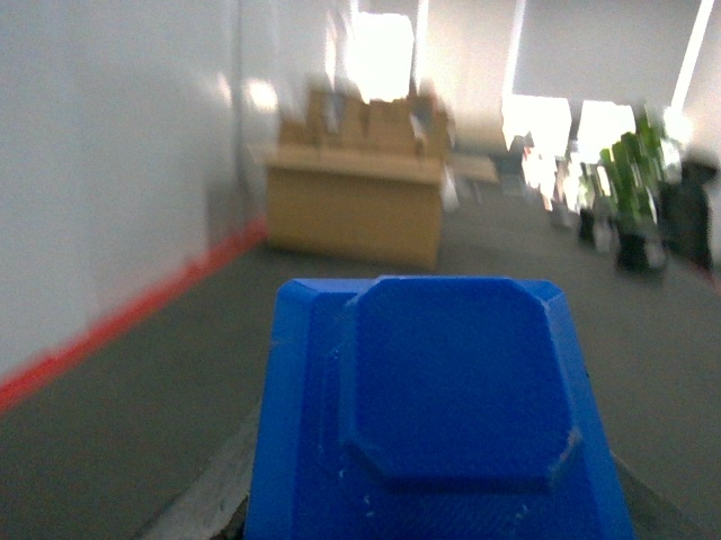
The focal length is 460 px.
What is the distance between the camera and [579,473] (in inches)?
2.43

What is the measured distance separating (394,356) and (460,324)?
1.1 cm

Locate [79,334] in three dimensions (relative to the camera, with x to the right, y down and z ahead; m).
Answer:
(-0.456, 0.083, 0.708)

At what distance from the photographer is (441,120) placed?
42.91 inches

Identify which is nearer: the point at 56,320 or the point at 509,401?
the point at 509,401

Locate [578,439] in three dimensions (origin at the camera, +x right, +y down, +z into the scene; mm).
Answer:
(28, 21, 62)

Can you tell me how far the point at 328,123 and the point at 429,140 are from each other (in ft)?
0.871

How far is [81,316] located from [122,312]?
93 mm

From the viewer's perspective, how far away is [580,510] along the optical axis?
2.37 inches

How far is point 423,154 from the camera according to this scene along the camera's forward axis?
1.113 m

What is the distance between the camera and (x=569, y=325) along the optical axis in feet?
0.226

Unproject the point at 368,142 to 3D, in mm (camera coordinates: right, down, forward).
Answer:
(-6, -351, 1140)

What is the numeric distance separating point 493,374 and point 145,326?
0.792 meters

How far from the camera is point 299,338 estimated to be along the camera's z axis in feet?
0.223

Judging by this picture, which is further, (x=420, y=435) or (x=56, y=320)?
(x=56, y=320)

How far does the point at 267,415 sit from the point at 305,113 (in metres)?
1.211

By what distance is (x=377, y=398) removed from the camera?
60 mm

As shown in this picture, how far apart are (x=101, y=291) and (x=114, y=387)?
0.753ft

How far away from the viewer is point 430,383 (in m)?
0.062

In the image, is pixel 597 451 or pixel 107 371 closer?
pixel 597 451

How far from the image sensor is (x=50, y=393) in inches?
22.28
